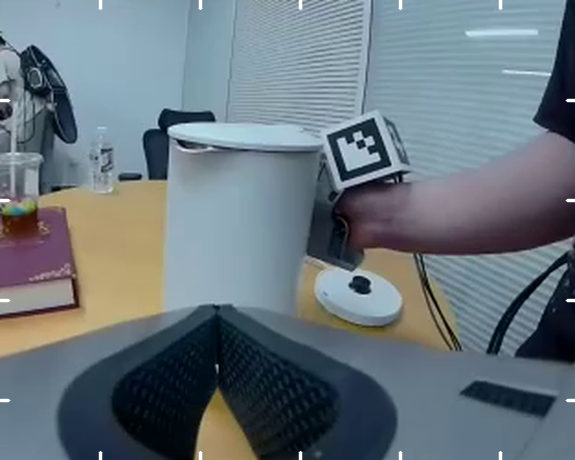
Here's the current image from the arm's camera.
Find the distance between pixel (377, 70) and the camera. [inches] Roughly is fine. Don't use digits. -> Thirty-four inches.
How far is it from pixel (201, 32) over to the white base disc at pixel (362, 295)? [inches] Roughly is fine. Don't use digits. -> Ninety-nine inches.
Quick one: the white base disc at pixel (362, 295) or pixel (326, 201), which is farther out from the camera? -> The white base disc at pixel (362, 295).
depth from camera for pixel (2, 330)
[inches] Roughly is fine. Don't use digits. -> Nine inches.
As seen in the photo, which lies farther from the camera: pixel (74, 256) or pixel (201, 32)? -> Pixel (201, 32).
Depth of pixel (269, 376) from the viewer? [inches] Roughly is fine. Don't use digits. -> Three inches.
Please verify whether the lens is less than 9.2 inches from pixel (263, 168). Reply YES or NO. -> YES.
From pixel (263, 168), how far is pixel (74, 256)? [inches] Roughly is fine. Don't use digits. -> Seventeen inches.
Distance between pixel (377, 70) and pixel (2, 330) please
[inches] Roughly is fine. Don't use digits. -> Forty-five inches.
